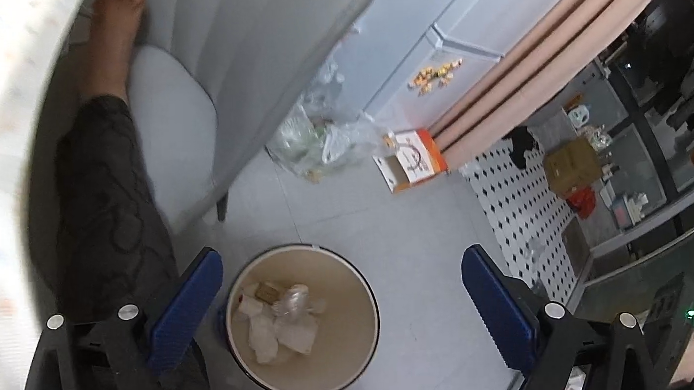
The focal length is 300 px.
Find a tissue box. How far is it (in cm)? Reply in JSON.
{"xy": [418, 159], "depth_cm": 114.9}
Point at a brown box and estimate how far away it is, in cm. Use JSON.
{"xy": [573, 166], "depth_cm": 186.5}
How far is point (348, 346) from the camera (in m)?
0.453
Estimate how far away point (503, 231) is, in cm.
138.7
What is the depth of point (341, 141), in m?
0.858
